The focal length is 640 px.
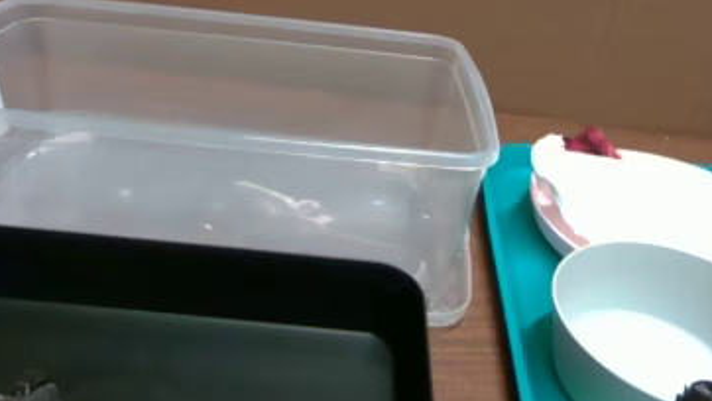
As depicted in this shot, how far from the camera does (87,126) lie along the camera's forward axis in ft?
0.97

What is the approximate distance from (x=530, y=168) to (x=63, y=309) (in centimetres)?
34.8

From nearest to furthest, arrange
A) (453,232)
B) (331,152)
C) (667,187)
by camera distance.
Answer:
(331,152) < (453,232) < (667,187)

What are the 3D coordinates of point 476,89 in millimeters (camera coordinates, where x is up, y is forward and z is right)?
(66, 376, 72)

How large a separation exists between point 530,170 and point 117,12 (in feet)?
1.08

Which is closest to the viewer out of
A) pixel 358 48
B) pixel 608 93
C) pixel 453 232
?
pixel 453 232

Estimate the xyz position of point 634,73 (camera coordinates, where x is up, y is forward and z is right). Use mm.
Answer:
(120, 589, 262)

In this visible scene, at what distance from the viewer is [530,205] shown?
46.9 centimetres

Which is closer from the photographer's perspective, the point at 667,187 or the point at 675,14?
the point at 667,187

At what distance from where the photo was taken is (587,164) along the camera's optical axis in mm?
403

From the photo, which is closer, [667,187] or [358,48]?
[667,187]

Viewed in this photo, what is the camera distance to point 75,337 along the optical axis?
0.32 meters

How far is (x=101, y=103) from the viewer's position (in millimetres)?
478

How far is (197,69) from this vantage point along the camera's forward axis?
46.1 centimetres

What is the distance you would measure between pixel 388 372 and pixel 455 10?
0.37 metres

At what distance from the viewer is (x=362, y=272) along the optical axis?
0.32 metres

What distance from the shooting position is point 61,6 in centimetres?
44.1

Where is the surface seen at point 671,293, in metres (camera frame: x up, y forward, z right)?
(-0.051, 0.348, 0.174)

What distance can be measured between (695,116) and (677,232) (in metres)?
0.28

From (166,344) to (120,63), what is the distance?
0.23 m

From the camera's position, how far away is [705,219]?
0.39 meters

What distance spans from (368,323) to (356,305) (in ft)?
0.04

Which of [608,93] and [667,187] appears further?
[608,93]
